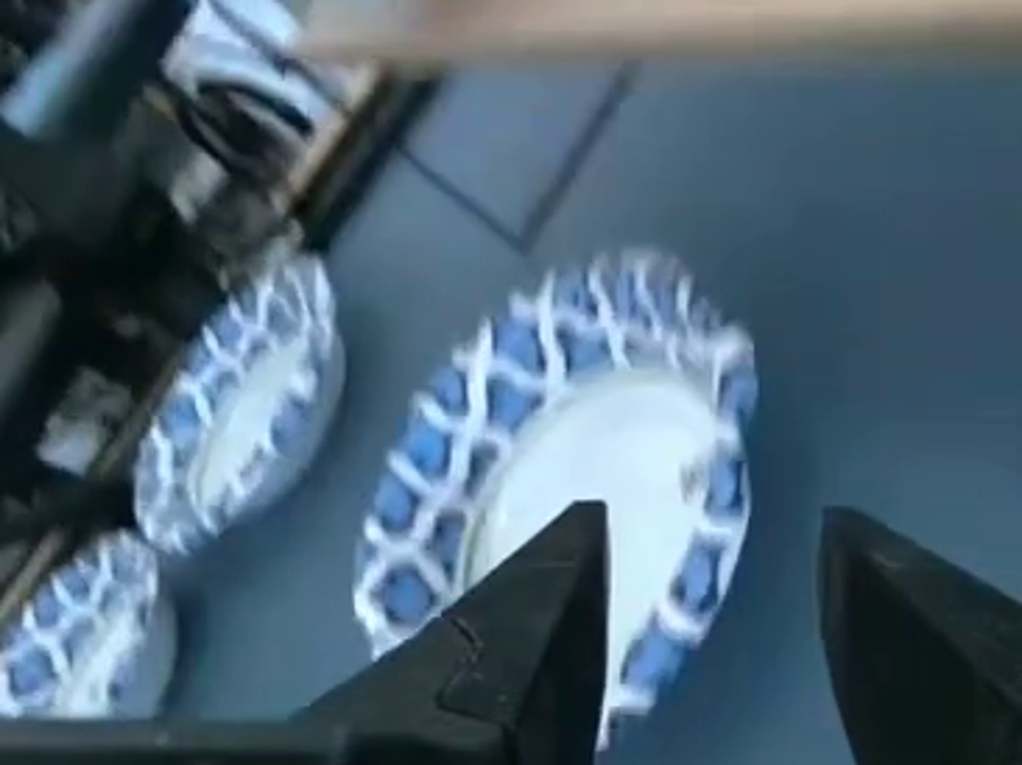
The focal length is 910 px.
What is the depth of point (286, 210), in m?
0.67
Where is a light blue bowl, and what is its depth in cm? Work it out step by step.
Pixel: (244, 414)
Edge pixels: (176, 554), (319, 267)
Size in the image = sqrt((319 - 176)**2 + (554 - 267)**2) = 321 px
Physical size ~ 18.3 cm
Depth = focal length * physical size / size in the image = 910 * 18.3 / 321 = 51.9 cm
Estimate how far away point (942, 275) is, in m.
0.30
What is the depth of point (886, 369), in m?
0.30
